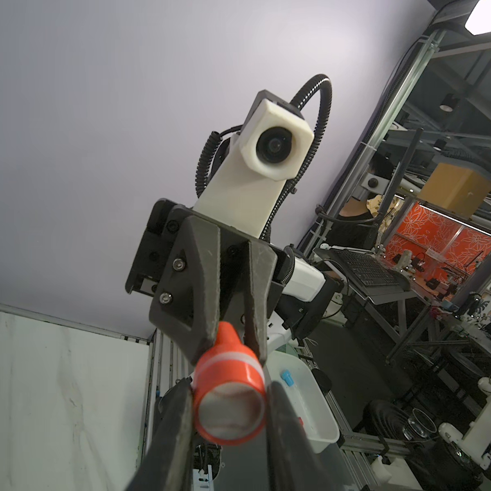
Question: What translation, sideways and vertical only, points the jaws at the stamp cap at pixel (x=230, y=382)? Report lengths in millimeters. Return JSON. Count right and down as positive.
Answer: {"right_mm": -1, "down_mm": -15}

Question: distance camera the stamp cap at pixel (x=230, y=382)
Report lengths in millimeters. Return JSON.
Answer: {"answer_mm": 83}

